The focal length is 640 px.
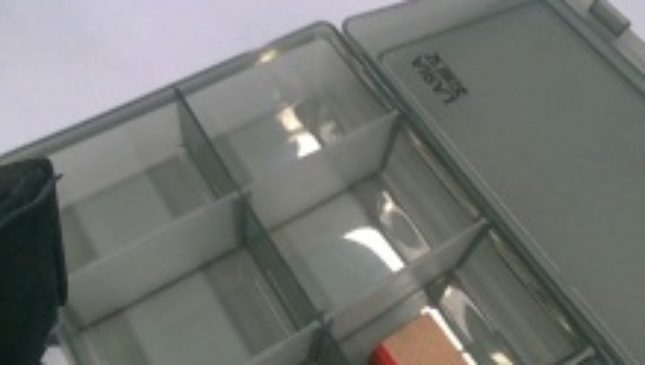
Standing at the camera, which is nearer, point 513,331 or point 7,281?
point 7,281

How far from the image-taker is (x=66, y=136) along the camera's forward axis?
0.685ft

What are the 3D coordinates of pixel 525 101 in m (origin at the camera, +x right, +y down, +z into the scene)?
(0.088, -0.035, 0.276)

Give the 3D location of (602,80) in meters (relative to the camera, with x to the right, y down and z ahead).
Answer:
(0.126, -0.046, 0.287)

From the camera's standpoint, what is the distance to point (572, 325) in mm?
217

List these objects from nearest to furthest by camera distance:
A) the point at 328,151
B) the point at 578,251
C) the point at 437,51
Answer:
the point at 328,151 → the point at 578,251 → the point at 437,51

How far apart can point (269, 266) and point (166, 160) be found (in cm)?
6.4

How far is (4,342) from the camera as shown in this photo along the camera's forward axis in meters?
0.07

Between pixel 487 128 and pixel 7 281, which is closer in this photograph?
pixel 7 281

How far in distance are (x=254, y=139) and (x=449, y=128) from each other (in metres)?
0.08

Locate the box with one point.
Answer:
(192,213)

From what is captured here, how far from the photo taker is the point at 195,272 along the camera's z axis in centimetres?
23.2

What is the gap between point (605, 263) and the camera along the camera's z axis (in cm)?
24.6

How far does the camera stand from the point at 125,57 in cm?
27.7

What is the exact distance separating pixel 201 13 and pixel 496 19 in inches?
5.38

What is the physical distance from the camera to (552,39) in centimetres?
29.4

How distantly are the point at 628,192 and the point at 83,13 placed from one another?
0.25 metres

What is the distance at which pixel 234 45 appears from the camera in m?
0.29
